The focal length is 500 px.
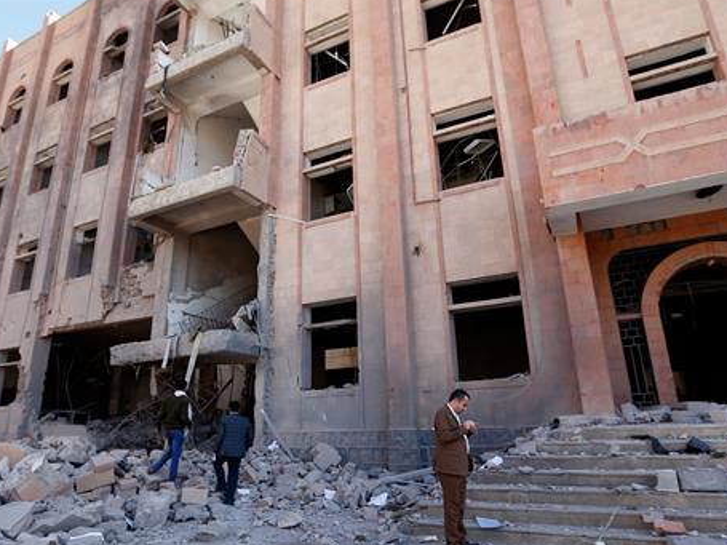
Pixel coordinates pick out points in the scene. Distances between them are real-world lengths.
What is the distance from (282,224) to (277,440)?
16.5 ft

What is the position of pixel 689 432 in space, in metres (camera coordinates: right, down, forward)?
(4.12, 2.02, 6.44)

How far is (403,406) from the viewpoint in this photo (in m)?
9.55

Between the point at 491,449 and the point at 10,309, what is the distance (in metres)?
15.9

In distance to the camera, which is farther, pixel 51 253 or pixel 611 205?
pixel 51 253

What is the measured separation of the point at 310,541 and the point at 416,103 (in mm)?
9268

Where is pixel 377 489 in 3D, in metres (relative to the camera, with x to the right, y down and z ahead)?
(0.23, 3.53, 8.11)

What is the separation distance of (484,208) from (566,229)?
5.95 ft

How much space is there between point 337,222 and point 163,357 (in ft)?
16.2

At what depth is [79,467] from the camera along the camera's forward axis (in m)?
8.45

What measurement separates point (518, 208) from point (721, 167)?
130 inches

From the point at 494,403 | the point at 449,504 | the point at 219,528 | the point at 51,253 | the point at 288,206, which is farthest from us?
the point at 51,253

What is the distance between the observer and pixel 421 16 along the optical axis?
12.3m

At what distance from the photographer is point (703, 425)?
6.45 meters

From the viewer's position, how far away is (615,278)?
958 centimetres

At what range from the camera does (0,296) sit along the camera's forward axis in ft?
54.9

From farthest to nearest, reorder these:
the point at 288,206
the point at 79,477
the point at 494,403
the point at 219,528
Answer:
the point at 288,206
the point at 494,403
the point at 79,477
the point at 219,528

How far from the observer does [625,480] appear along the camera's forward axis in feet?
19.1

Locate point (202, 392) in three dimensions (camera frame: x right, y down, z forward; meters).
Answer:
(-4.71, 3.50, 14.43)

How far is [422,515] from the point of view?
6134 millimetres

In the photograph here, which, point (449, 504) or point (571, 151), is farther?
point (571, 151)

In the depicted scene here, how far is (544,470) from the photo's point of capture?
252 inches

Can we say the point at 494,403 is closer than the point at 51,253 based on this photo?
Yes
